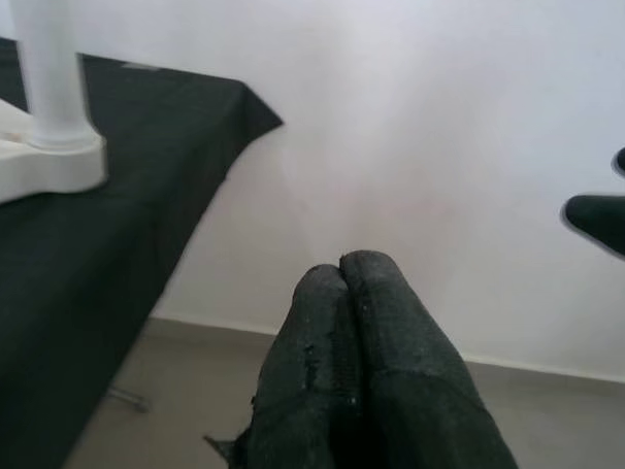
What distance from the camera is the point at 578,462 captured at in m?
0.908

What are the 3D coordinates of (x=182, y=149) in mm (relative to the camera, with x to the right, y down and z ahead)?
(-138, -90, 446)

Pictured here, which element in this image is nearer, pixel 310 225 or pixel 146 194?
pixel 146 194

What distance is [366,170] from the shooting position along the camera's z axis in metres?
0.745

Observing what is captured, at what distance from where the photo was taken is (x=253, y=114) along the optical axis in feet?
2.277

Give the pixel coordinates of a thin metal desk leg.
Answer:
(129,400)

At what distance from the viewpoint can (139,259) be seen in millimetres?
350

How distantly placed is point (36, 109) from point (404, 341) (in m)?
0.343

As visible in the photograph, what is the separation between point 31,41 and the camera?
27.9cm

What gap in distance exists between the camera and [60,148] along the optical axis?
326mm

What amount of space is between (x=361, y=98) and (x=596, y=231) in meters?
0.494

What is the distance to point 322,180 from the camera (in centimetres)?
76.3

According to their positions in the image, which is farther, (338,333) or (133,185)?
(133,185)

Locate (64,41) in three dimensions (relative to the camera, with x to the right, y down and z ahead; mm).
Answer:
(-171, -133, 289)

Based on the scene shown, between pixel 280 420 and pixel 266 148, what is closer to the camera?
pixel 280 420

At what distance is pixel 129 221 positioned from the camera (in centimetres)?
33.5

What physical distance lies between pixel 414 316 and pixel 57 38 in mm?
323

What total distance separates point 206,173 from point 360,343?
0.461 meters
